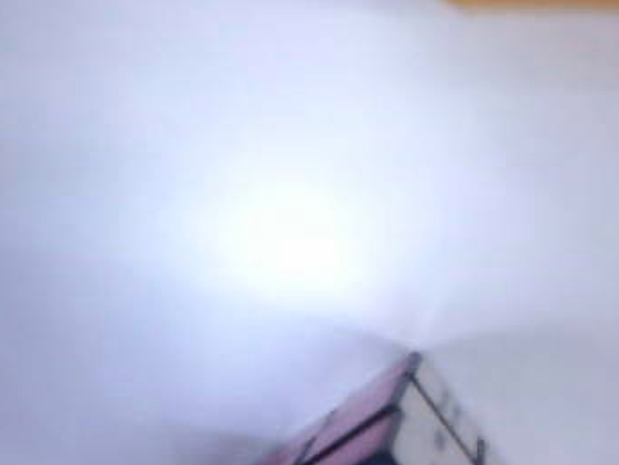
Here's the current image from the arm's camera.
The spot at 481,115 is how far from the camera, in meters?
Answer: 0.140 meters.
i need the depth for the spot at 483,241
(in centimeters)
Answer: 14.2 centimeters.
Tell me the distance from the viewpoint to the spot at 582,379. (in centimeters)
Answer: 14.1 centimeters.
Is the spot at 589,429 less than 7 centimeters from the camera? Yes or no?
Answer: No.
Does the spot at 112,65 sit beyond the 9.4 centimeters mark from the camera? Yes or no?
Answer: Yes.
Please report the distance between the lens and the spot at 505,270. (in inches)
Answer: 5.6 inches.
